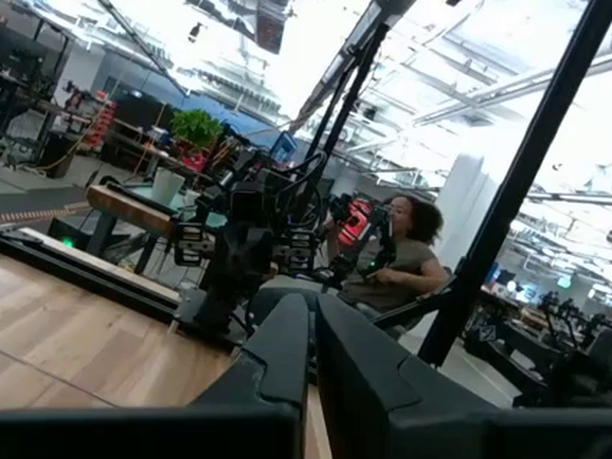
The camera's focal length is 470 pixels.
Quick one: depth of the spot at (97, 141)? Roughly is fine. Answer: 508 cm
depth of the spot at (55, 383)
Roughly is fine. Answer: 45 cm
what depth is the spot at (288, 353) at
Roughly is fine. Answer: 7 cm
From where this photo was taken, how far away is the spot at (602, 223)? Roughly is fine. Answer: 491 cm
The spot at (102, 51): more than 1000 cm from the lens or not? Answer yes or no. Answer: no
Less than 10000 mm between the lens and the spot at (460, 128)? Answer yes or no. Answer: yes
